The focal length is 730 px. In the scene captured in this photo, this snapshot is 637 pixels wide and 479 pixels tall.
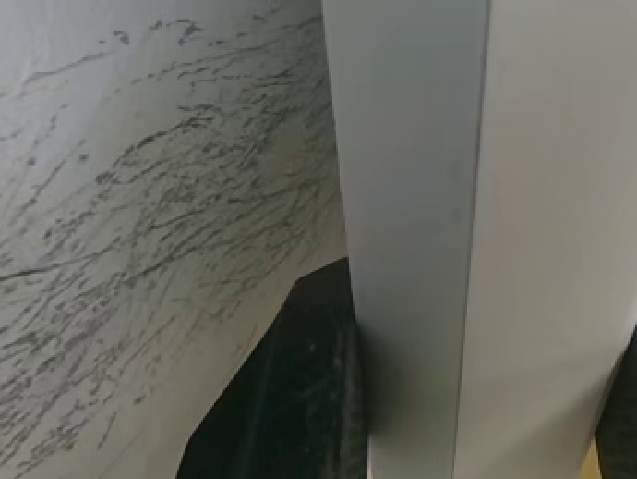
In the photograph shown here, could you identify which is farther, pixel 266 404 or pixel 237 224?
pixel 237 224

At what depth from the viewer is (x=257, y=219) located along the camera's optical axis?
0.107 meters

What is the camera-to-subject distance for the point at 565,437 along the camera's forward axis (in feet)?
0.257

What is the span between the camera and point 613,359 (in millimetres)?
69

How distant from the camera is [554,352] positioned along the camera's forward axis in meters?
0.068

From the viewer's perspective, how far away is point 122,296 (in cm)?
8.9

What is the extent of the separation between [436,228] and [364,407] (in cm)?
2.6

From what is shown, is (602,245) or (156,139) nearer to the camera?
(602,245)

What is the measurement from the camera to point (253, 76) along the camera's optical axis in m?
0.092

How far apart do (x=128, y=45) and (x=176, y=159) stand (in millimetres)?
16

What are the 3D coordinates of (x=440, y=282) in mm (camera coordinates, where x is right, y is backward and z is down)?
(11, -64, 4)

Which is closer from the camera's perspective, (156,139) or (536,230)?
(536,230)

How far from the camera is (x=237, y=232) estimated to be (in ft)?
0.340

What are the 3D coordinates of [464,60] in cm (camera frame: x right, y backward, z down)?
(1.1, -5.2, -1.3)

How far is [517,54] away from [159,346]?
0.065 meters

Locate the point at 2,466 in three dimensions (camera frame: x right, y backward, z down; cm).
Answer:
(-3.4, -8.5, 2.5)

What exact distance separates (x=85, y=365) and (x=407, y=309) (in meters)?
0.041

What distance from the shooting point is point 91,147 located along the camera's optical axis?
76 millimetres

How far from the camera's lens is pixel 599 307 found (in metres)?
0.064
